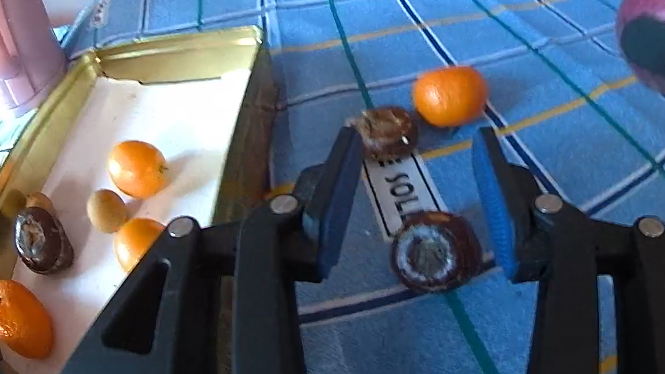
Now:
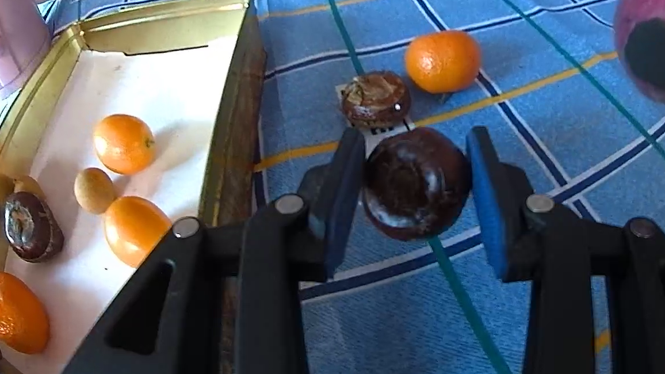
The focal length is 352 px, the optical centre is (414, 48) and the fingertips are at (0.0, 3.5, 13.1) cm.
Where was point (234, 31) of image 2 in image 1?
[247, 65]
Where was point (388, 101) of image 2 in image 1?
[395, 134]
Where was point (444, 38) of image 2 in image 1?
[450, 72]
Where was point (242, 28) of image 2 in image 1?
[255, 62]
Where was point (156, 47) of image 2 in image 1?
[171, 77]
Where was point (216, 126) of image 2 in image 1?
[227, 155]
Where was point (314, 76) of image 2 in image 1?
[325, 110]
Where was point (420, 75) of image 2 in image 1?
[427, 108]
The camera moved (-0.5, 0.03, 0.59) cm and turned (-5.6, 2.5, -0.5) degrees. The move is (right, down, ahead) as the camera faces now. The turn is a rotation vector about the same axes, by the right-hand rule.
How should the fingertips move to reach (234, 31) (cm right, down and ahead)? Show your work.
Match in image 1: (247, 65)
Lens distortion: too large to triangulate
Depth by eye ≈ 25.0 cm
Right of the camera ≈ -14.1 cm
Down from the camera ≈ -1.4 cm
From the fingertips = (right, down, depth) - fingertips = (-14.1, -1.4, 25.0) - (0.0, 3.5, 13.1) = (-14.1, -4.9, 11.9) cm
Between the fingers? no
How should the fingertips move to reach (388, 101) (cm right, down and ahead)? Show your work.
Match in image 1: (395, 134)
Lens distortion: small
Corrected for the turn = (395, 134) rotated by (5.6, -2.5, 0.5) degrees = (379, 98)
Disparity in x = 379 - 388 = -9 px, too small to triangulate
Depth by eye ≈ 19.5 cm
Right of the camera = (x - centre x) * depth / focal length = (388 - 414) * 19.5 / 352 = -1.4 cm
Down from the camera = (y - centre y) * depth / focal length = (101 - 48) * 19.5 / 352 = 2.9 cm
From the fingertips = (right, down, depth) - fingertips = (-1.4, 2.9, 19.5) - (0.0, 3.5, 13.1) = (-1.4, -0.6, 6.4) cm
Between the fingers? no
